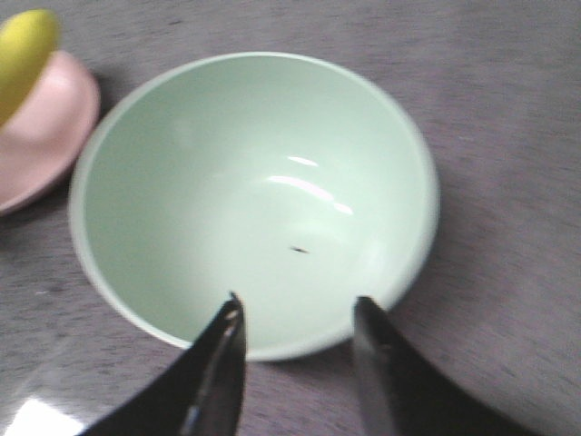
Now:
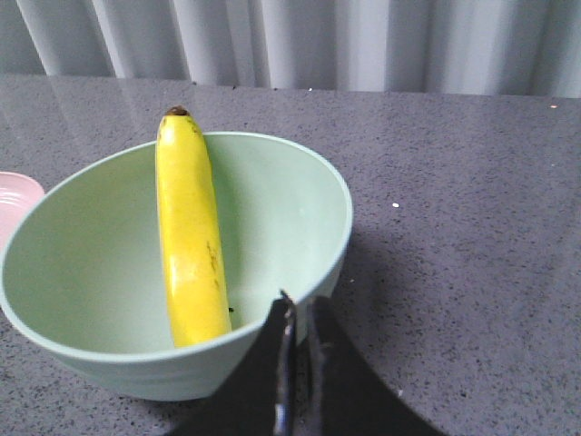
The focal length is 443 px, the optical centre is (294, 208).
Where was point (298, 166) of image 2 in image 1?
[381, 115]
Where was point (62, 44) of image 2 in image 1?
out of view
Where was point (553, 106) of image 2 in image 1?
out of view
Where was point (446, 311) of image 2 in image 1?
[506, 280]
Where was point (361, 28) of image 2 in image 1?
out of view
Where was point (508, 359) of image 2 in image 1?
[558, 342]
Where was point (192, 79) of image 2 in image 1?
out of view
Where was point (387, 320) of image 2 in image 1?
[444, 281]
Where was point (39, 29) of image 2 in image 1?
out of view
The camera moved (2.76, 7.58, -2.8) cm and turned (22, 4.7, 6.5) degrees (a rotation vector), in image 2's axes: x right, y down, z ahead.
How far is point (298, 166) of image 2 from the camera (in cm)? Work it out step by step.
In image 1: (381, 115)
Lens distortion: small
Corrected for the turn = (381, 115) rotated by (-22, -4.7, -6.5) degrees = (342, 280)
Shift in y = 280 − 166 = 114 px
Pixels from centre = 280 − 208 = 72 px
Depth = (focal length × move down − pixels from centre × move ahead) / shift = (443 × 7.58 − 72 × (-2.8)) / 114 = (3357.94 − (-201.6)) / 114 = 3559.54 / 114 = 31.2 cm
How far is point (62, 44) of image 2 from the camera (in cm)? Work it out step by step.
In image 1: out of view, so can't triangulate
Depth by eye ≈ 72.9 cm
